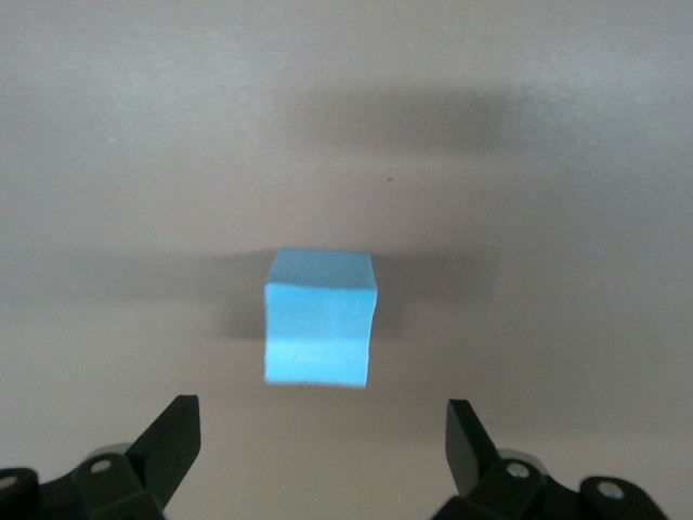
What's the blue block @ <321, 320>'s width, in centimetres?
About 5.7 centimetres, judging by the image.
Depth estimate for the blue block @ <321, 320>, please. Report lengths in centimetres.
About 22.5 centimetres from the camera.
